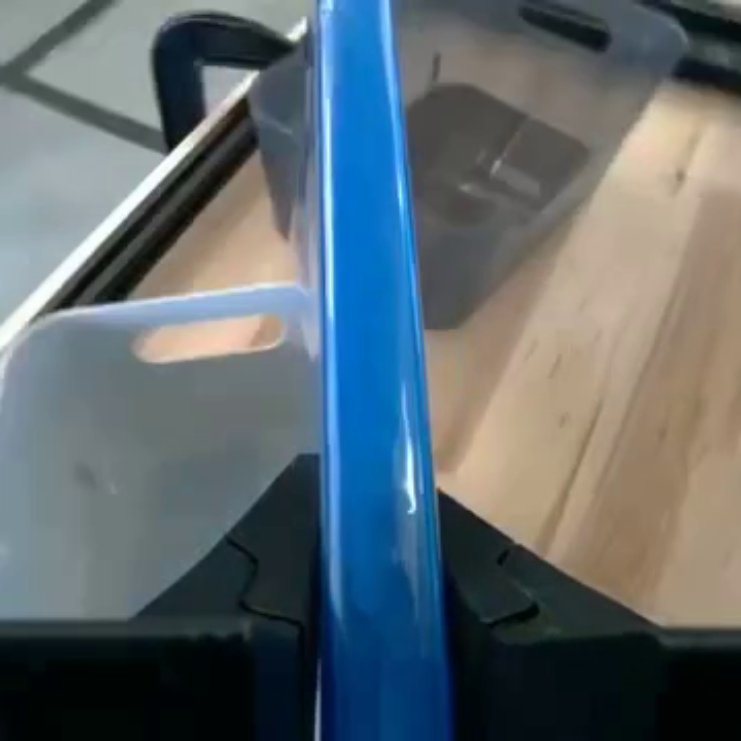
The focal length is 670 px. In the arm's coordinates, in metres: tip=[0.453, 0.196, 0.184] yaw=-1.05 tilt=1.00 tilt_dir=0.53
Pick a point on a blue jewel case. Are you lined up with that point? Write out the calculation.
Blue jewel case: at (359, 309)
Spot straight below the gripper: (359, 492)
Offset right in the image ≈ -0.002 m
Offset up in the image ≈ 0.009 m
Image right, in the arm's axes = (cos(yaw), sin(yaw)) = (cos(-1.05), sin(-1.05)) = (0.498, -0.867)
Image up, in the arm's axes = (-sin(yaw), cos(yaw)) = (0.867, 0.498)
Move = offset right · image right + offset up · image up = -0.002 · (0.498, -0.867) + 0.009 · (0.867, 0.498) = (0.007, 0.006) m
Target = tip + move = (0.453, 0.196) + (0.007, 0.006) = (0.460, 0.202) m
Distance to move = √(0.007² + 0.006²) = 0.009 m
Lined up (within 0.02 m)? 0.009 < 0.02, so yes
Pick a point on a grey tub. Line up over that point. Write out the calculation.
Grey tub: at (499, 175)
Spot straight below the gripper: (359, 492)
Offset right in the image ≈ 0.104 m
Offset up in the image ≈ 0.275 m
Image right, in the arm's axes = (cos(yaw), sin(yaw)) = (cos(-1.05), sin(-1.05)) = (0.498, -0.867)
Image up, in the arm's axes = (-sin(yaw), cos(yaw)) = (0.867, 0.498)
Move = offset right · image right + offset up · image up = 0.104 · (0.498, -0.867) + 0.275 · (0.867, 0.498) = (0.290, 0.047) m
Target = tip + move = (0.453, 0.196) + (0.290, 0.047) = (0.743, 0.243) m
Distance to move = √(0.290² + 0.047²) = 0.294 m
Lined up already (within 0.02 m)? 0.294 ≥ 0.02, so no
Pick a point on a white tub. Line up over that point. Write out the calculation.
White tub: at (118, 464)
Spot straight below the gripper: (359, 492)
Offset right in the image ≈ -0.091 m
Offset up in the image ≈ 0.095 m
Image right, in the arm's axes = (cos(yaw), sin(yaw)) = (cos(-1.05), sin(-1.05)) = (0.498, -0.867)
Image up, in the arm's axes = (-sin(yaw), cos(yaw)) = (0.867, 0.498)
Move = offset right · image right + offset up · image up = -0.091 · (0.498, -0.867) + 0.095 · (0.867, 0.498) = (0.037, 0.126) m
Target = tip + move = (0.453, 0.196) + (0.037, 0.126) = (0.490, 0.322) m
Distance to move = √(0.037² + 0.126²) = 0.131 m
Lined up already (within 0.02 m)? 0.131 ≥ 0.02, so no
